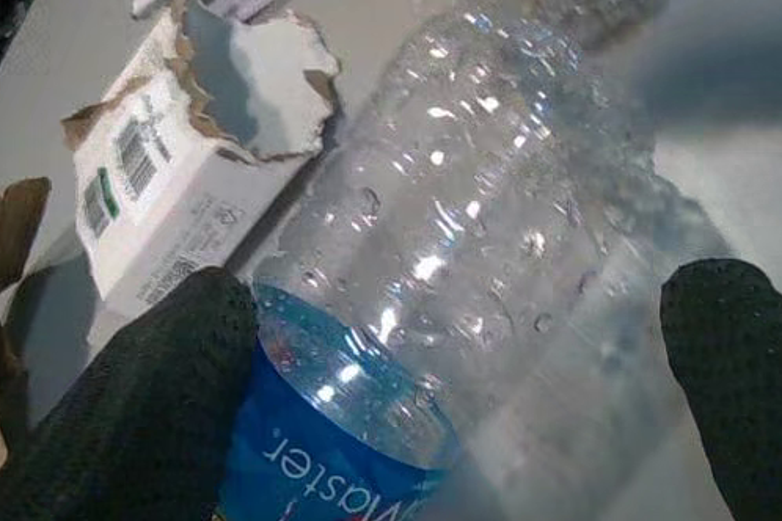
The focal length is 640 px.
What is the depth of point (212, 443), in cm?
8.1
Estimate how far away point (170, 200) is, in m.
0.164
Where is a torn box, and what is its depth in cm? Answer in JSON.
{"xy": [179, 109], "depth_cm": 16.6}
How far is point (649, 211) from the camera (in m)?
0.109
